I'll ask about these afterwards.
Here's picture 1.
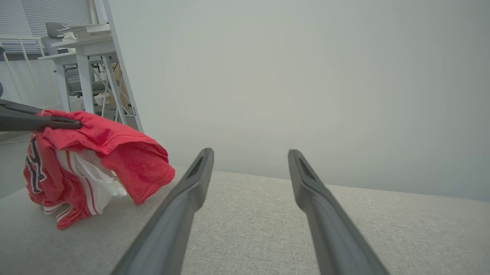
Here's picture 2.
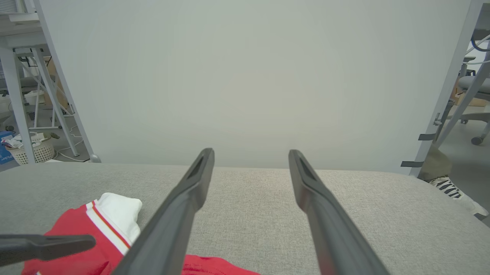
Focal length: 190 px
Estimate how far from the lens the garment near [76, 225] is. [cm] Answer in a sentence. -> The scene depth at the garment near [76, 225] is 23.5 centimeters.
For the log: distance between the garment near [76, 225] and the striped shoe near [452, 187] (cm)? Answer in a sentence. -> As the crow flies, the garment near [76, 225] to the striped shoe near [452, 187] is 108.4 centimeters.
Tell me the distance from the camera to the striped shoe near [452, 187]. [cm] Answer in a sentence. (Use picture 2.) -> The camera's distance to the striped shoe near [452, 187] comes out to 66.3 centimeters.
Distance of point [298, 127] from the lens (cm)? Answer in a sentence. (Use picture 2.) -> Point [298, 127] is at a depth of 57.6 centimeters.
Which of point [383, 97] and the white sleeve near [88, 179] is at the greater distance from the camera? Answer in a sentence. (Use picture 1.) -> Measured from the camera, the farther of point [383, 97] and the white sleeve near [88, 179] is point [383, 97].
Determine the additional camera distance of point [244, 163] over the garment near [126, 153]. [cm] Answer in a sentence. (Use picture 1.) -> With the garment near [126, 153] set to zero depth, point [244, 163] sits at 37.3 centimeters.
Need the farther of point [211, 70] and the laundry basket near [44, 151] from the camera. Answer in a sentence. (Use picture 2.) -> Comparing how far point [211, 70] and the laundry basket near [44, 151] are from the camera, the farther is the laundry basket near [44, 151].
